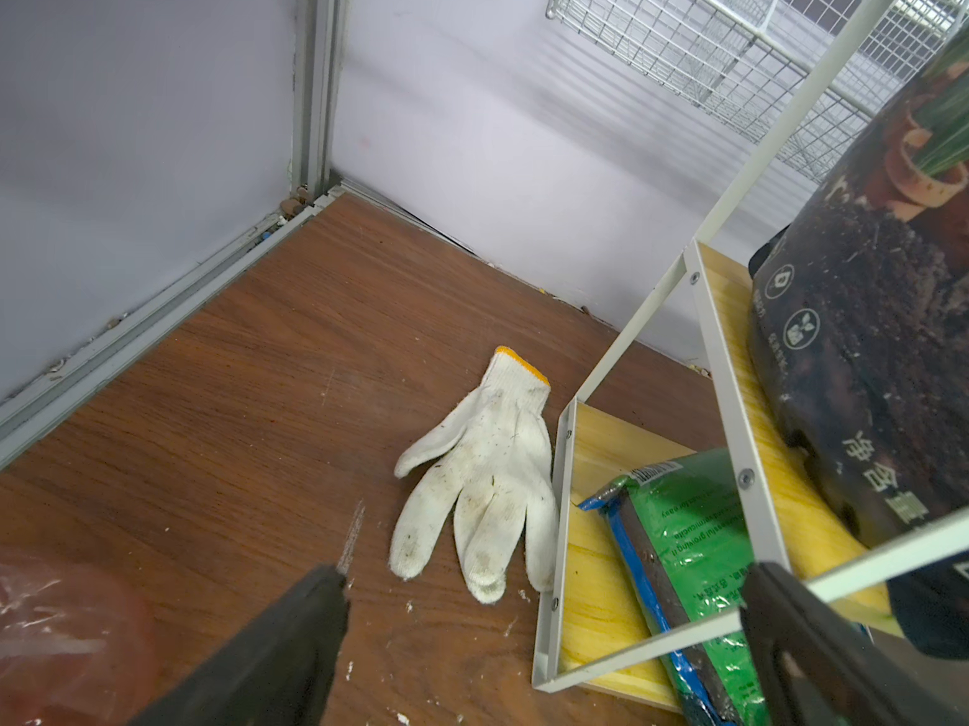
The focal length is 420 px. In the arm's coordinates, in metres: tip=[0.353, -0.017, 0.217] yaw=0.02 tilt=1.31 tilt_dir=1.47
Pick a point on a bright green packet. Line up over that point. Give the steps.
Bright green packet: at (684, 548)
Spot straight below the gripper: (378, 722)
Gap right in the image ~ 0.146 m
Gap up in the image ~ 0.073 m
Image right, in the arm's axes = (cos(yaw), sin(yaw)) = (cos(0.02), sin(0.02)) = (1.000, 0.020)
Image up, in the arm's axes = (-sin(yaw), cos(yaw)) = (-0.020, 1.000)
Move = gap right * image right + gap up * image up = 0.146 * (1.000, 0.020) + 0.073 * (-0.020, 1.000) = (0.145, 0.076) m
Goal = tip + move = (0.353, -0.017) + (0.145, 0.076) = (0.498, 0.059) m
Length of the move = sqrt(0.145**2 + 0.076**2) = 0.164 m
Lined up before moving (within 0.02 m)? 0.164 >= 0.02, so no
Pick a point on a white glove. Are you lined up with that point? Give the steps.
White glove: at (486, 471)
Spot straight below the gripper: (378, 722)
Gap right in the image ~ 0.040 m
Gap up in the image ~ 0.138 m
Image right, in the arm's axes = (cos(yaw), sin(yaw)) = (cos(0.02), sin(0.02)) = (1.000, 0.020)
Image up, in the arm's axes = (-sin(yaw), cos(yaw)) = (-0.020, 1.000)
Move = gap right * image right + gap up * image up = 0.040 * (1.000, 0.020) + 0.138 * (-0.020, 1.000) = (0.037, 0.139) m
Goal = tip + move = (0.353, -0.017) + (0.037, 0.139) = (0.390, 0.122) m
Length of the move = sqrt(0.037**2 + 0.139**2) = 0.144 m
Lined up (within 0.02 m)? 0.144 >= 0.02, so no
